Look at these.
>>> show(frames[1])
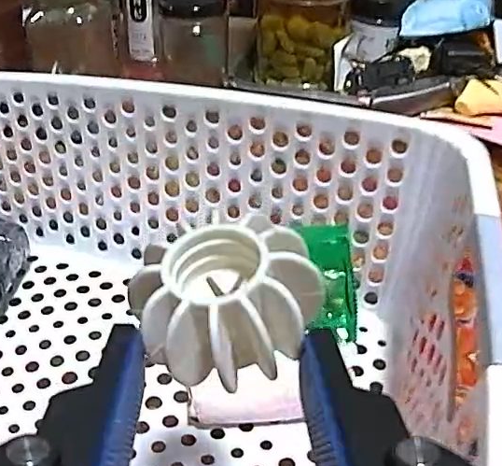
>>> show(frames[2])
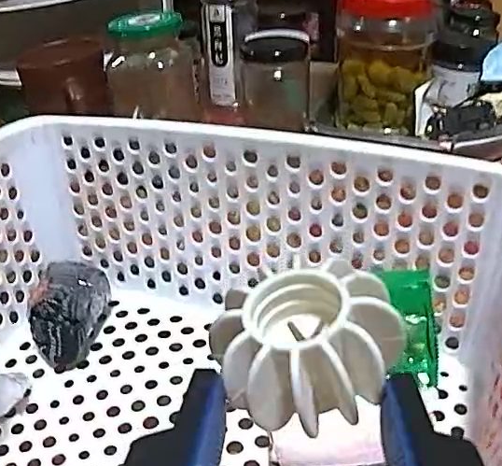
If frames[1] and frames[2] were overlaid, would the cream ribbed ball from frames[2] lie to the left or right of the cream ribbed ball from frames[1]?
Right.

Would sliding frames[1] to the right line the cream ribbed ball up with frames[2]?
Yes.

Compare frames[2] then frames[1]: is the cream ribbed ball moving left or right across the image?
Left.

